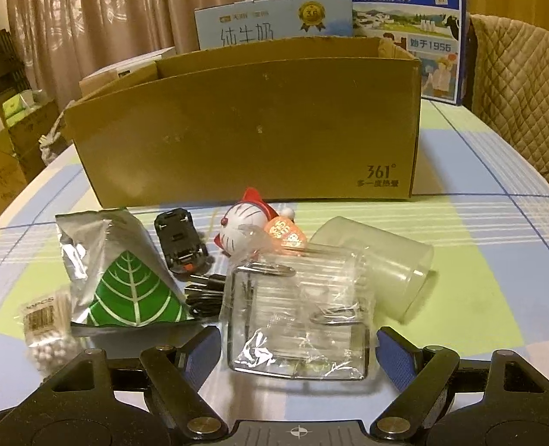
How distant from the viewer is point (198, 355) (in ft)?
0.33

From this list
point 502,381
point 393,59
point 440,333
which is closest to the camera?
point 502,381

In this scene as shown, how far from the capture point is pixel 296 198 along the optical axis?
0.969ft

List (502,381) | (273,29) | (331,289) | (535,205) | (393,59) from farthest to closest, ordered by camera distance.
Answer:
(273,29)
(535,205)
(393,59)
(331,289)
(502,381)

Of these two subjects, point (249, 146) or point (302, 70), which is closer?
point (302, 70)

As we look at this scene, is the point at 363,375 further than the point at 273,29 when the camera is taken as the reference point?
No

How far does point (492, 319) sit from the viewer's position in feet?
0.54

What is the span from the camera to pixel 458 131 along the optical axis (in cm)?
40.4

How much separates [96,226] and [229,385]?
0.541 feet

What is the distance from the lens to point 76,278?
0.743ft

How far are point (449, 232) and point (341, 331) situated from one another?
6.49 inches

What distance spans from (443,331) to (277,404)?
0.11 m

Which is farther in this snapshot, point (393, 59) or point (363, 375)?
point (393, 59)

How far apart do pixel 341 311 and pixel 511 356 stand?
0.07 m

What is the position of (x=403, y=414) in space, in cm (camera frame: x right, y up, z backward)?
(2.7, -4.0, -5.5)

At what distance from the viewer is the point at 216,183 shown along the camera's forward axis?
0.30 meters

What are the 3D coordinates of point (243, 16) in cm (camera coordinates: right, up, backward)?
(-5.9, 35.8, -47.4)

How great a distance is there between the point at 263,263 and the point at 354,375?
0.206 feet

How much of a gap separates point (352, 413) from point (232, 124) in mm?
225

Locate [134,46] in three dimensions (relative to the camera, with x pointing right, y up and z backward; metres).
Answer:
(-0.701, 0.886, -1.328)

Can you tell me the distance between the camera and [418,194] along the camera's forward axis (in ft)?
0.94

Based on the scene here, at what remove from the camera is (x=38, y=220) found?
35.9cm

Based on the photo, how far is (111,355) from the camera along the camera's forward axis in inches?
7.11
